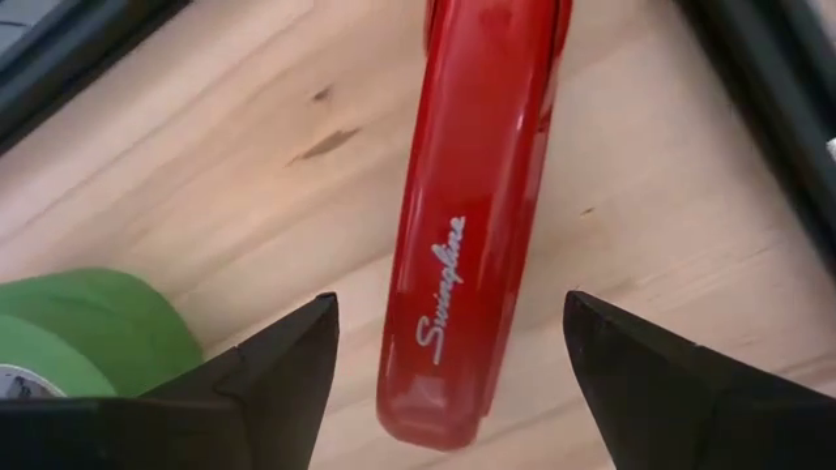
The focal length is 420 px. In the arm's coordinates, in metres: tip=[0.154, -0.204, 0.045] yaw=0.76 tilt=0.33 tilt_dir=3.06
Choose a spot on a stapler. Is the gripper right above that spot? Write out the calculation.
Stapler: pixel (470, 235)
Spot straight below the gripper: (455, 310)
Error right in the image ≈ 0.004 m
Error up in the image ≈ 0.020 m
Image right, in the arm's axes = (cos(yaw), sin(yaw)) = (cos(0.76), sin(0.76)) = (0.725, 0.689)
Image up, in the arm's axes = (-sin(yaw), cos(yaw)) = (-0.689, 0.725)
Move = error right · image right + error up · image up = 0.004 · (0.725, 0.689) + 0.020 · (-0.689, 0.725) = (-0.011, 0.017) m
Target = tip + move = (0.154, -0.204) + (-0.011, 0.017) = (0.143, -0.187) m
Distance to move = √((-0.011)² + 0.017²) = 0.02025 m
Lined up (within 0.02 m)? 0.02025 ≥ 0.02, so no
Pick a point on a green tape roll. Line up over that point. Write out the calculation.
Green tape roll: pixel (79, 346)
Spot straight below the gripper: (455, 310)
Error right in the image ≈ -0.141 m
Error up in the image ≈ -0.027 m
Image right, in the arm's axes = (cos(yaw), sin(yaw)) = (cos(0.76), sin(0.76)) = (0.725, 0.689)
Image up, in the arm's axes = (-sin(yaw), cos(yaw)) = (-0.689, 0.725)
Move = error right · image right + error up · image up = -0.141 · (0.725, 0.689) + (-0.027) · (-0.689, 0.725) = (-0.084, -0.117) m
Target = tip + move = (0.154, -0.204) + (-0.084, -0.117) = (0.070, -0.321) m
Distance to move = √((-0.084)² + (-0.117)²) = 0.144 m
Lined up before moving (within 0.02 m)? 0.144 ≥ 0.02, so no
